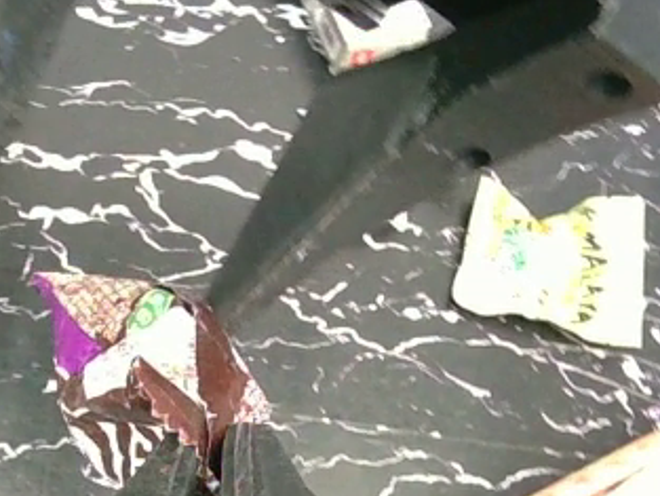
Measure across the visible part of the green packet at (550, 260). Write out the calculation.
Real span ≈ 10.2 cm
Endpoints: (464, 248), (642, 274)
Span in pixels = √((642 - 464)² + (274 - 248)²) = 180 px
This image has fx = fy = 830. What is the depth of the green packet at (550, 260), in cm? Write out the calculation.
Depth = focal length × real span / span in pixels = 830 × 10.2 / 180 = 47.0 cm
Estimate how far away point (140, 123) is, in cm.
47.5
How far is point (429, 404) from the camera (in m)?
0.44
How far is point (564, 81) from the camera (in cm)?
13.8
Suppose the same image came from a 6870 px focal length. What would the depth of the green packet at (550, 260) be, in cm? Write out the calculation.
Depth = focal length × real span / span in pixels = 6870 × 10.2 / 180 = 389.3 cm
